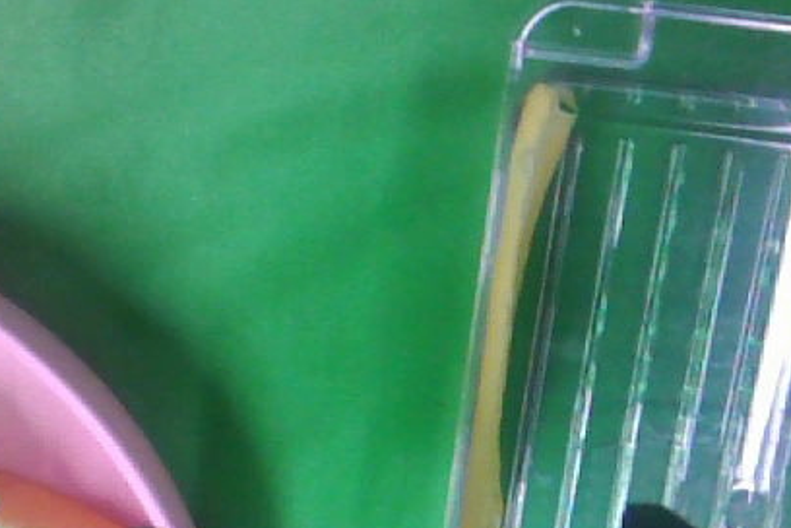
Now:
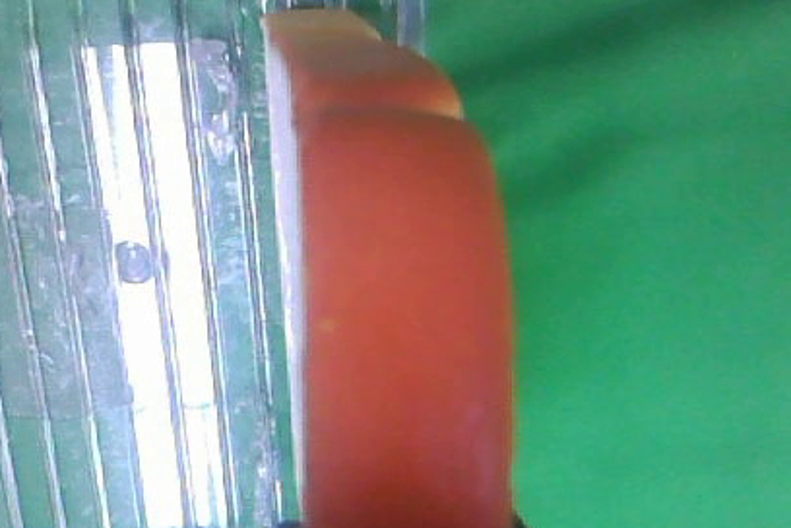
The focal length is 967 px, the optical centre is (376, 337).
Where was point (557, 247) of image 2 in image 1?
out of view
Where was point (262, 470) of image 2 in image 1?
out of view
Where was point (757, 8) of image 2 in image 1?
out of view
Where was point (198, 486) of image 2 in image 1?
out of view
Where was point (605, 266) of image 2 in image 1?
out of view
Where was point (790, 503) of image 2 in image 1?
out of view
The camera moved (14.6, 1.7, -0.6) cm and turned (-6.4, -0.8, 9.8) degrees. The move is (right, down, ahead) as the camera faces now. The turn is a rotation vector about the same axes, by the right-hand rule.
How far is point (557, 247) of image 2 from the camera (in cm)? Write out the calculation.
Same point in image 1: out of view, so can't triangulate
Depth ~ 22.1 cm
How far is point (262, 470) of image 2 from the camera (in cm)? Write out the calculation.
Same point in image 1: out of view, so can't triangulate
Depth ~ 24.1 cm
